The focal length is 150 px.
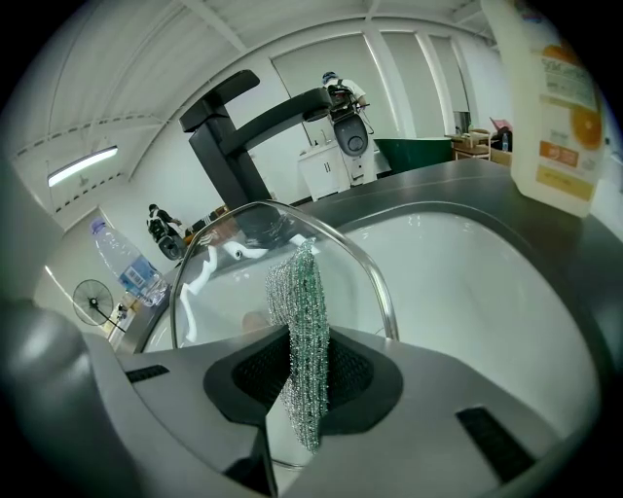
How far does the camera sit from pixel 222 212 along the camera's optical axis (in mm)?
2555

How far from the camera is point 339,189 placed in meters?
1.991

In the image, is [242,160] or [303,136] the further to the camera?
[303,136]

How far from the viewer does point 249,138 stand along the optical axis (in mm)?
110

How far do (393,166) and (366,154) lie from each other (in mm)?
526

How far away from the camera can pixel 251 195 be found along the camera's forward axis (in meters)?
0.158

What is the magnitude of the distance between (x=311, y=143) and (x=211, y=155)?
8.350 ft

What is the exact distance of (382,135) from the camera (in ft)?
6.195

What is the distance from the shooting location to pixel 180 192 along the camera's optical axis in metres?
2.358

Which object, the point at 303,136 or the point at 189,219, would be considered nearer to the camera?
the point at 303,136

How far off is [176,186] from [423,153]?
4318 millimetres

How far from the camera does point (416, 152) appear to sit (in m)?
1.418

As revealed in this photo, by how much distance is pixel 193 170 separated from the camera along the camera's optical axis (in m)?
2.153

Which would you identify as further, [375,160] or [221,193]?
[375,160]

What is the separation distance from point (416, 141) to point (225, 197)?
7.436 feet

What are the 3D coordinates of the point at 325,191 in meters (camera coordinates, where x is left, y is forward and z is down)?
(-0.255, 2.017, -0.886)

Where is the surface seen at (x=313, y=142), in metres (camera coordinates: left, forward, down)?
(-0.098, 2.038, -1.772)

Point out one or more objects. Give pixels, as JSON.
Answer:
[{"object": "clear round glass pot lid", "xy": [234, 283]}]
